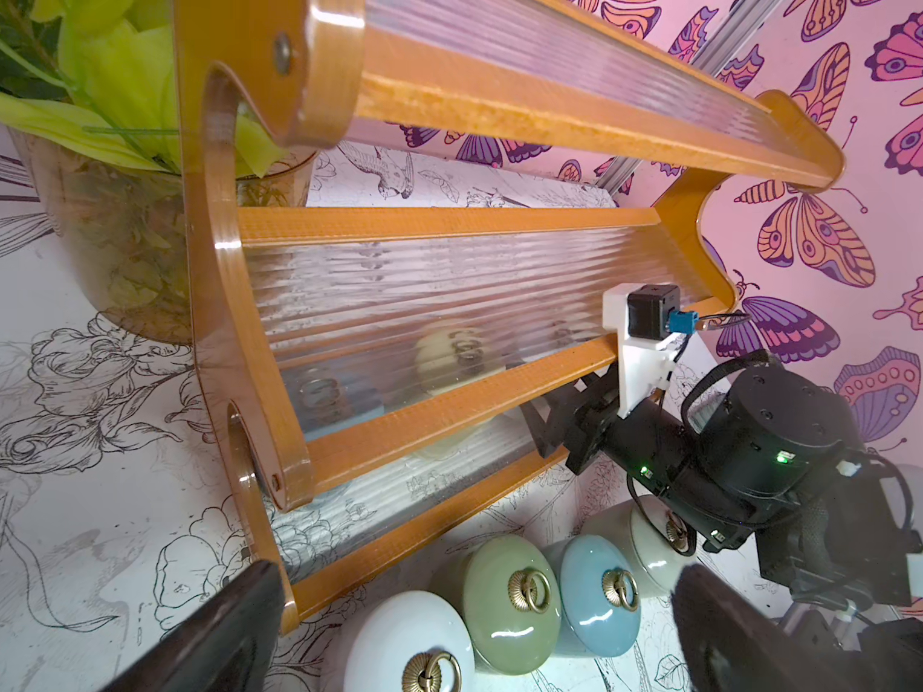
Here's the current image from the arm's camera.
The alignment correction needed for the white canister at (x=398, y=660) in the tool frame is forty-four millimetres left and one hundred forty-five millimetres down.
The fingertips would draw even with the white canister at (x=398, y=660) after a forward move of sixty-two millimetres.
